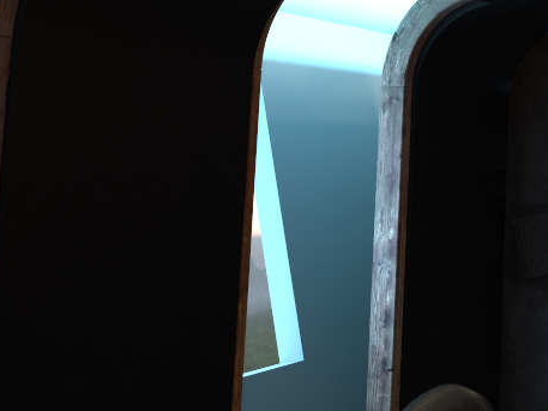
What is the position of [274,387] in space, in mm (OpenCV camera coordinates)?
(12, 1134, 7129)

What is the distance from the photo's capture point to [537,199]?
8.03 metres

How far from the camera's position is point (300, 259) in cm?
760

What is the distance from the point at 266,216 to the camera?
299 inches

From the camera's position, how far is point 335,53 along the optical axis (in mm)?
8493

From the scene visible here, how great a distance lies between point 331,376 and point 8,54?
4127 mm

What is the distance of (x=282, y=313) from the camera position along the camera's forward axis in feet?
24.7

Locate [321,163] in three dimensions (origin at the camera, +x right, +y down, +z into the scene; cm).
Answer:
(36, -32, 804)

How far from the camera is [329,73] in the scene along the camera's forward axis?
836 centimetres

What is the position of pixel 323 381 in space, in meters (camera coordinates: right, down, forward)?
(0.35, 1.17, 7.57)

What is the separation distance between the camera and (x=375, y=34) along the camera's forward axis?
910cm

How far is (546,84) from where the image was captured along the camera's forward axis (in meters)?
7.94

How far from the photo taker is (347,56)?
864 centimetres

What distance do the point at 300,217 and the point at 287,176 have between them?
1.00 ft
